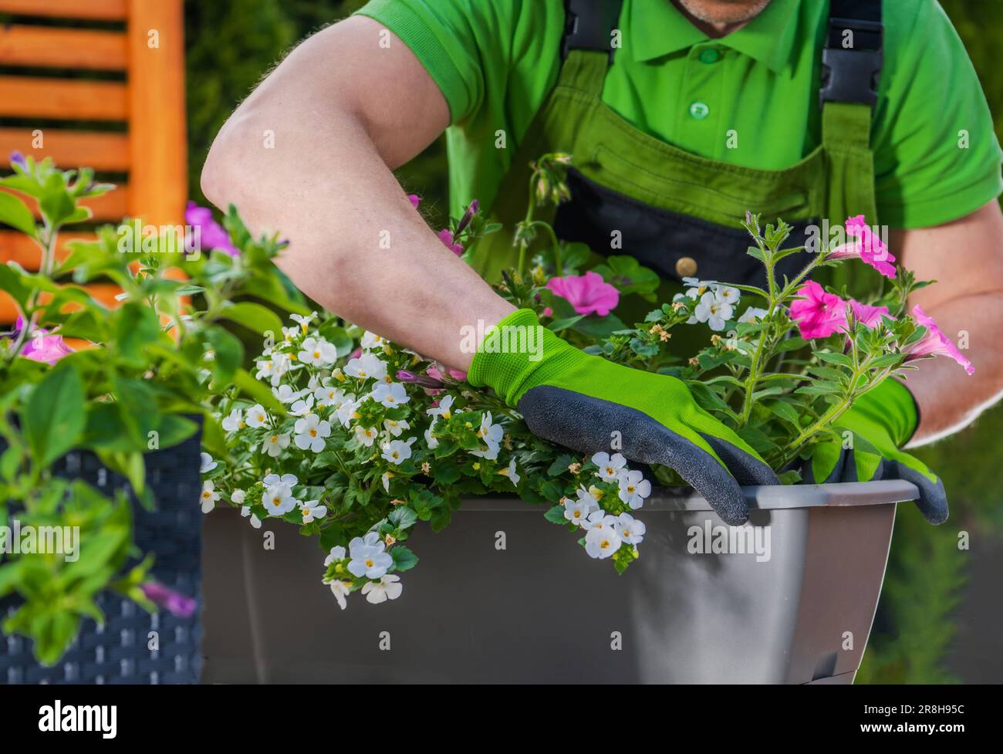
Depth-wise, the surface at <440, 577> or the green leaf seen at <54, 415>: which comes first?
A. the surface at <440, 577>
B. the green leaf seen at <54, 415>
B. the green leaf seen at <54, 415>
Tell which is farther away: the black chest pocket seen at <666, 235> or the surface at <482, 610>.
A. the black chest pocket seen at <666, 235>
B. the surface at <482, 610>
A. the black chest pocket seen at <666, 235>
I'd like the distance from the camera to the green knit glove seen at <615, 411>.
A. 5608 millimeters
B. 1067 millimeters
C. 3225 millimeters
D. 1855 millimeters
B. 1067 millimeters
